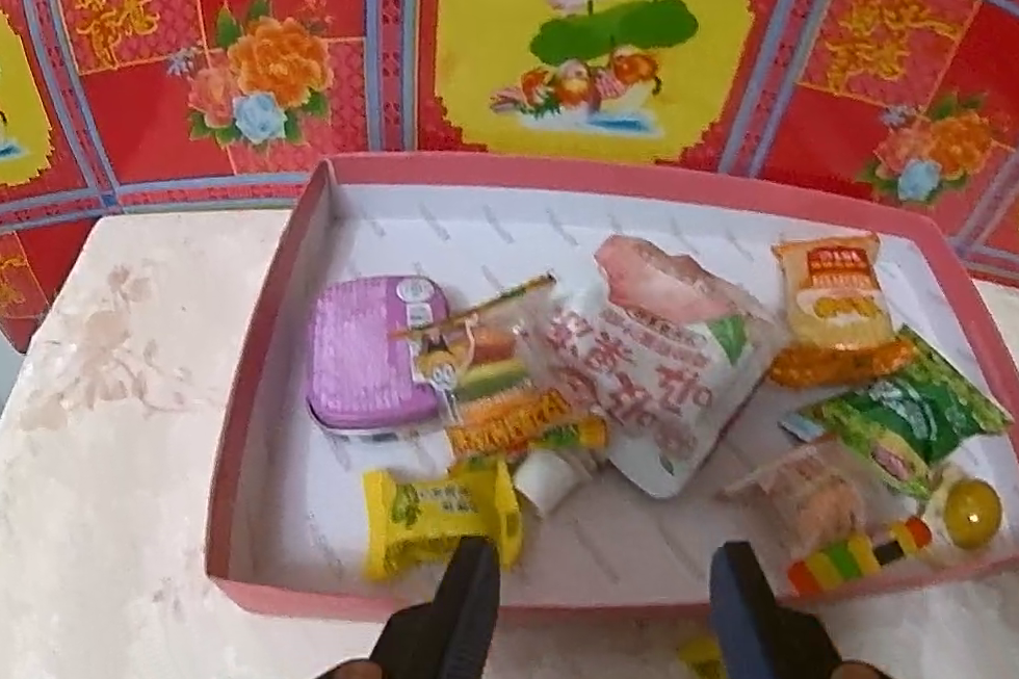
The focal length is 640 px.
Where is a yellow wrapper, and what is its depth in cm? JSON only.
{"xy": [420, 519], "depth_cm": 16.3}
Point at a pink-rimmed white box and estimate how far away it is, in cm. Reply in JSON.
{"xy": [478, 224], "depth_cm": 25.6}
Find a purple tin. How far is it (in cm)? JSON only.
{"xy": [363, 383], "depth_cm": 18.4}
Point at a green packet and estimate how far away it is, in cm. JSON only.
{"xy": [906, 420], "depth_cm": 20.4}
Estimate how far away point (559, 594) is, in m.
0.176
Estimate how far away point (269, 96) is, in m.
0.205
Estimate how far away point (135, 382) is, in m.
0.186
